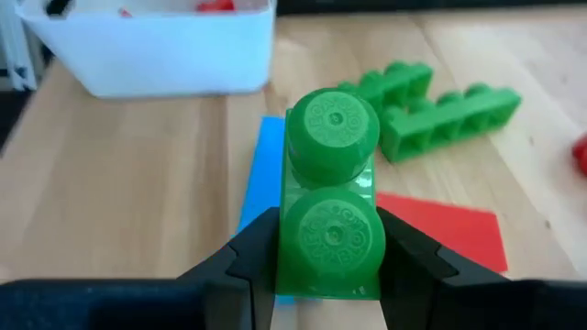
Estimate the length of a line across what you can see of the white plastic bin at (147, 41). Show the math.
Physical span ≈ 17.4 cm
Edges: (50, 49), (272, 49)
Apparent span = 272 − 50 = 222 px
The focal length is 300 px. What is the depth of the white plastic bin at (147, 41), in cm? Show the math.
Distance from the camera = focal length × physical span ÷ apparent span = 300 × 17.4 ÷ 222 = 23.5 cm
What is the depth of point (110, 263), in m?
0.195
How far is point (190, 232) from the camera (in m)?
0.209
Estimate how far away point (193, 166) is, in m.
0.241
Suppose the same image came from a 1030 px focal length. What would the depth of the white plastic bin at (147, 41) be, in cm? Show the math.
Distance from the camera = focal length × physical span ÷ apparent span = 1030 × 17.4 ÷ 222 = 80.7 cm
